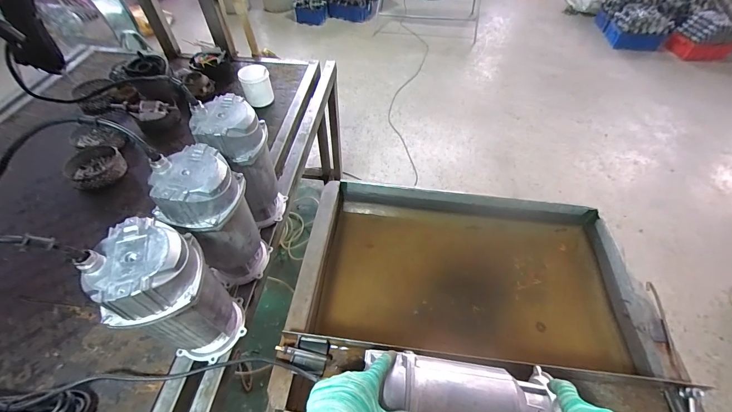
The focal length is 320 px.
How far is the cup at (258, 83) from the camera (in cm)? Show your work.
Edges: (251, 64), (261, 108)
True size ≈ 15.0 cm
Size in pixels = √((261 - 251)² + (108 - 64)²) = 45 px
Distance = focal length · true size / size in pixels = 320 · 15.0 / 45 = 106.7 cm
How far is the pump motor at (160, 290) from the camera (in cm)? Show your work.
Edges: (118, 223), (212, 363)
True size ≈ 27.5 cm
Size in pixels = √((212 - 118)² + (363 - 223)²) = 169 px
Distance = focal length · true size / size in pixels = 320 · 27.5 / 169 = 52.1 cm
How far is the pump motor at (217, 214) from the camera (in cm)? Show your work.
Edges: (151, 161), (265, 268)
True size ≈ 29.9 cm
Size in pixels = √((265 - 151)² + (268 - 161)²) = 156 px
Distance = focal length · true size / size in pixels = 320 · 29.9 / 156 = 61.3 cm
